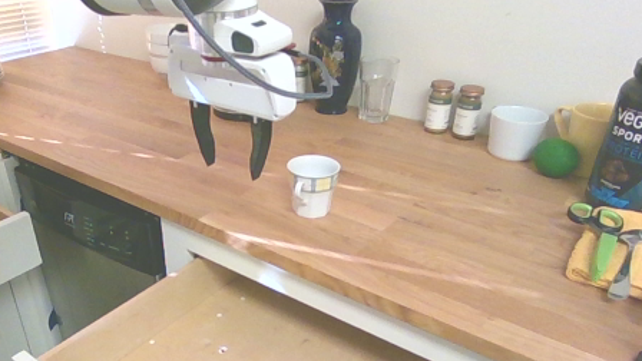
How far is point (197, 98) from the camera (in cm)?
76.2
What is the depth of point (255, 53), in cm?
64.4
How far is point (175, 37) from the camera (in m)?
0.758
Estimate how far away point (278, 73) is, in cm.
65.9
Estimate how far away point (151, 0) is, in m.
0.581
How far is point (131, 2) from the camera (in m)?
0.598
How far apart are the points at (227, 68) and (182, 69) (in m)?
0.083
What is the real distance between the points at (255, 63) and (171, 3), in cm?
12.8
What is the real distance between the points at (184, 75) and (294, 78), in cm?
16.3
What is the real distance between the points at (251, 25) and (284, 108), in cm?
10.3
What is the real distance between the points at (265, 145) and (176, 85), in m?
0.152
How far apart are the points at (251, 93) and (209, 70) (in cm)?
7.4
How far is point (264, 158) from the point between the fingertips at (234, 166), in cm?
5.7
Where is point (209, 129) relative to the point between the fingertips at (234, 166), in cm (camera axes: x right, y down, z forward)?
-3.5, -5.2, -0.4
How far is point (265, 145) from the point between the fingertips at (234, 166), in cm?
7.0
